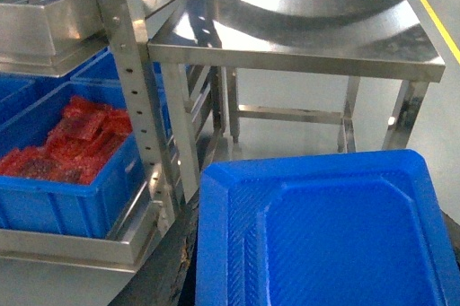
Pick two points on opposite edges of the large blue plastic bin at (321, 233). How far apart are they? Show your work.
Actual size ≈ 4.6 cm
Opposite edges: (199, 233), (446, 233)
Size in the image = 446 - 199 = 247 px
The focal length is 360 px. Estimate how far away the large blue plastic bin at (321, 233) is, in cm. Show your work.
Distance from the camera = focal length · actual size / size in the image = 360 · 4.6 / 247 = 6.7 cm
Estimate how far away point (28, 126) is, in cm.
99.1
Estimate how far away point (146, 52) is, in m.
0.665
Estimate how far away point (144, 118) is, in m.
0.733
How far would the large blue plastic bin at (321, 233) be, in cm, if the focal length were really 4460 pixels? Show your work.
Distance from the camera = focal length · actual size / size in the image = 4460 · 4.6 / 247 = 83.1 cm
